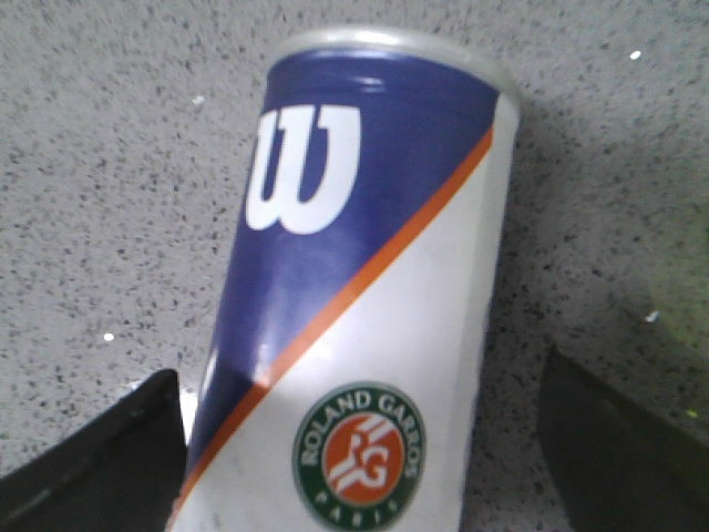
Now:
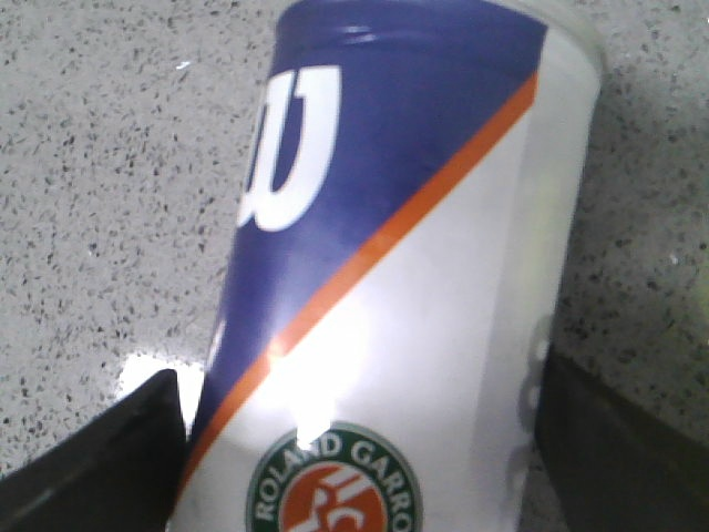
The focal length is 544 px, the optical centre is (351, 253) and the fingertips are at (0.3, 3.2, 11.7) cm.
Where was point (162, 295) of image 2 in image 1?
[180, 291]
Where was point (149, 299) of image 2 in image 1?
[169, 295]
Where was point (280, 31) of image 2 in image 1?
[281, 71]
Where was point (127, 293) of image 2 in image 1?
[151, 290]
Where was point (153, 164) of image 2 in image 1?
[173, 181]
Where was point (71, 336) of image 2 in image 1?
[101, 328]
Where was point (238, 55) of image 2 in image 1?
[245, 91]
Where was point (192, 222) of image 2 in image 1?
[206, 229]
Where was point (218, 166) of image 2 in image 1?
[229, 182]
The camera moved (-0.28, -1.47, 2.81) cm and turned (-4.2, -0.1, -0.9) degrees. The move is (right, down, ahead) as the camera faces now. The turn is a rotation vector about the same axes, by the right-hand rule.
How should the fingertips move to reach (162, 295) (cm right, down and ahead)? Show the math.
Match in image 1: (180, 291)
Lens distortion: small
With the camera's turn undone = (180, 291) rotated by (4.2, 0.1, 0.9) degrees = (181, 248)
Shift in y = 248 − 295 = -47 px
Pixels from centre = 248 − 253 = -5 px
Depth = (focal length × move down − pixels from centre × move ahead) ÷ shift = (544 × (-1.47) − (-5) × 2.81) ÷ (-47) = (-799.68 − (-14.05)) ÷ (-47) = -785.63 ÷ (-47) = 16.7 cm
Right of the camera = (x − centre x) × depth ÷ focal length = (162 − 351) × 16.7 ÷ 544 = -5.8 cm
Down from the camera = (y − centre y) × depth ÷ focal length = (295 − 253) × 16.7 ÷ 544 = 1.3 cm
From the fingertips = (right, down, depth) − fingertips = (-5.8, 1.3, 16.7) − (0.3, 3.2, 11.7) = (-6.1, -1.9, 5.0) cm
Is that point where the fingertips would close? no
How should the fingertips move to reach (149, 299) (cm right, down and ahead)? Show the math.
Match in image 1: (169, 295)
Lens distortion: small
With the camera's turn undone = (169, 295) rotated by (4.2, 0.1, 0.9) degrees = (170, 252)
Shift in y = 252 − 299 = -47 px
Pixels from centre = 252 − 253 = -1 px
Depth = (focal length × move down − pixels from centre × move ahead) ÷ shift = (544 × (-1.47) − (-1) × 2.81) ÷ (-47) = (-799.68 − (-2.81)) ÷ (-47) = -796.87 ÷ (-47) = 17.0 cm
Right of the camera = (x − centre x) × depth ÷ focal length = (149 − 351) × 17.0 ÷ 544 = -6.3 cm
Down from the camera = (y − centre y) × depth ÷ focal length = (299 − 253) × 17.0 ÷ 544 = 1.4 cm
From the fingertips = (right, down, depth) − fingertips = (-6.3, 1.4, 17.0) − (0.3, 3.2, 11.7) = (-6.6, -1.8, 5.3) cm
Is that point where the fingertips would close? no
